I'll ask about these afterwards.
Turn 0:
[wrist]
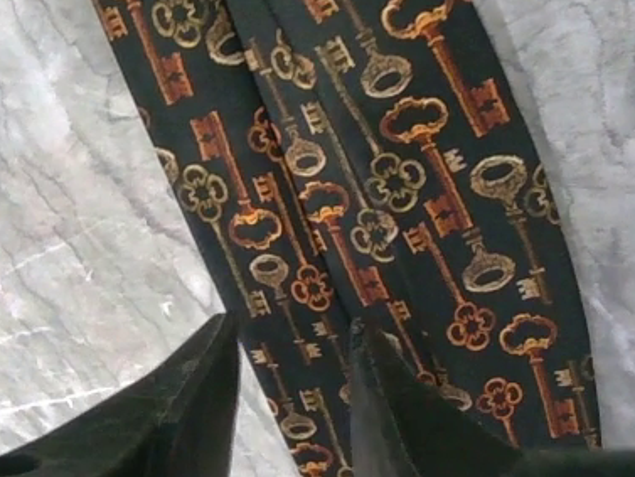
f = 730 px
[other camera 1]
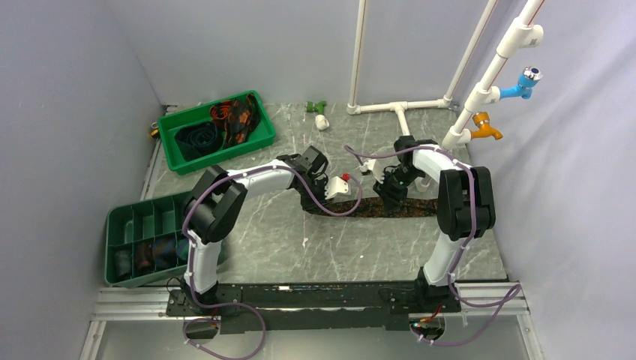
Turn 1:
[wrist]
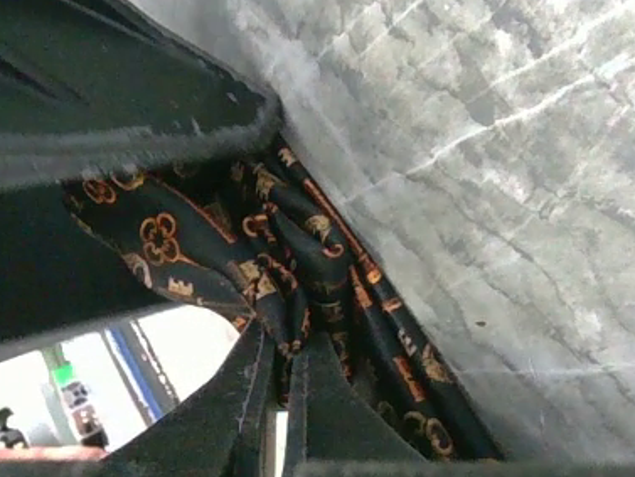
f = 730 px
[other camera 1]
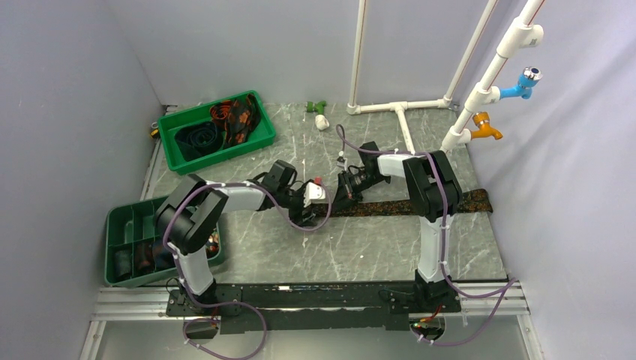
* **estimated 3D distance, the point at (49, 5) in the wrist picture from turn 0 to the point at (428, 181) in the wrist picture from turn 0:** 0.087 m
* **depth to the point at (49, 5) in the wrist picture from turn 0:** 0.153 m
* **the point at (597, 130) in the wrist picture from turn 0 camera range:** 0.135 m
